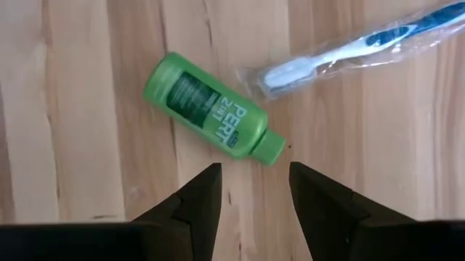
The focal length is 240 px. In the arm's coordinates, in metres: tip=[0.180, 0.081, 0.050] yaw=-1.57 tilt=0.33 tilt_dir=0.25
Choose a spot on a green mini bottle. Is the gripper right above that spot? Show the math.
Green mini bottle: at (192, 97)
Where the gripper would land: (259, 156)
Error right in the picture ~ -0.042 m
Error up in the picture ~ 0.037 m
Picture right, in the arm's axes = (cos(yaw), sin(yaw)) = (cos(-1.57), sin(-1.57)) = (0.001, -1.000)
Picture up, in the arm's axes = (-sin(yaw), cos(yaw)) = (1.000, 0.001)
Move = error right * picture right + error up * picture up = -0.042 * (0.001, -1.000) + 0.037 * (1.000, 0.001) = (0.037, 0.042) m
Target = tip + move = (0.180, 0.081) + (0.037, 0.042) = (0.217, 0.123) m
Distance to move = sqrt(0.037**2 + 0.042**2) = 0.056 m
Lined up (within 0.02 m)? 0.056 >= 0.02, so no
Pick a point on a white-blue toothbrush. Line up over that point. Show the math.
White-blue toothbrush: at (291, 73)
Where the gripper would land: (259, 156)
Error right in the picture ~ 0.022 m
Error up in the picture ~ 0.055 m
Picture right, in the arm's axes = (cos(yaw), sin(yaw)) = (cos(-1.57), sin(-1.57)) = (0.001, -1.000)
Picture up, in the arm's axes = (-sin(yaw), cos(yaw)) = (1.000, 0.001)
Move = error right * picture right + error up * picture up = 0.022 * (0.001, -1.000) + 0.055 * (1.000, 0.001) = (0.055, -0.022) m
Target = tip + move = (0.180, 0.081) + (0.055, -0.022) = (0.235, 0.059) m
Distance to move = sqrt(0.055**2 + (-0.022)**2) = 0.059 m
Lined up already (within 0.02 m)? 0.059 >= 0.02, so no
